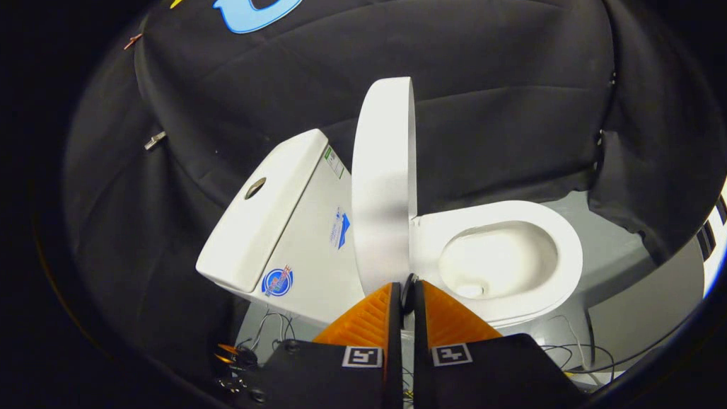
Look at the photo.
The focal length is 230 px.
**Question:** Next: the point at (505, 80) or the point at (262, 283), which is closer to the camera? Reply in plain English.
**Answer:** Pretty sure it's the point at (262, 283).

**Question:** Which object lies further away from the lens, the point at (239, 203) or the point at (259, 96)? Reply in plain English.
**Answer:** The point at (259, 96).

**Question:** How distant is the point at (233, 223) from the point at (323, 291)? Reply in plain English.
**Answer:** The distance is about 179mm.

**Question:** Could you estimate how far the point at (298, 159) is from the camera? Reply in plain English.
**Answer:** 370mm or so.

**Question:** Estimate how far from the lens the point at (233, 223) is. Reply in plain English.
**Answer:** Its depth is about 302mm.

